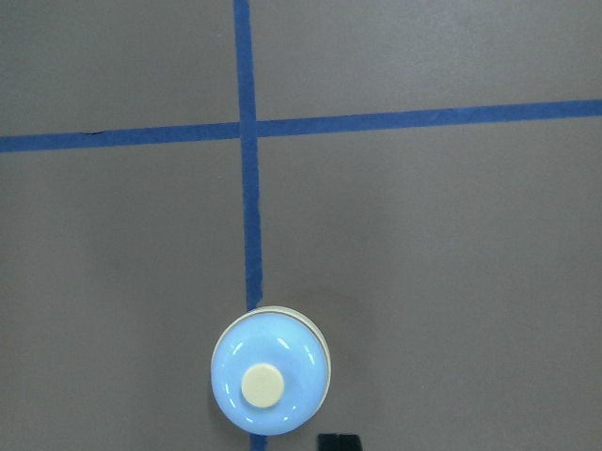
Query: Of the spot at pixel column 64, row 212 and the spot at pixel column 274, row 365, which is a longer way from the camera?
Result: spot at pixel column 64, row 212
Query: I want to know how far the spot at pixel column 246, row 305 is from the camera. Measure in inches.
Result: 9.6
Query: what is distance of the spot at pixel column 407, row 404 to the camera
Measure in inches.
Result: 9.3
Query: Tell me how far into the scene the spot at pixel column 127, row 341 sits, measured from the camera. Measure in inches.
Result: 9.7
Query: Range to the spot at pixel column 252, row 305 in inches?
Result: 9.6
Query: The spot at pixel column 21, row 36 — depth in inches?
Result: 10.5
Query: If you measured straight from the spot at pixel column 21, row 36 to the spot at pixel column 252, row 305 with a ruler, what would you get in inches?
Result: 8.6
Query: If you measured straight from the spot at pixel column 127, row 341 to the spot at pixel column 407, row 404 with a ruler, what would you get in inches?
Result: 6.3
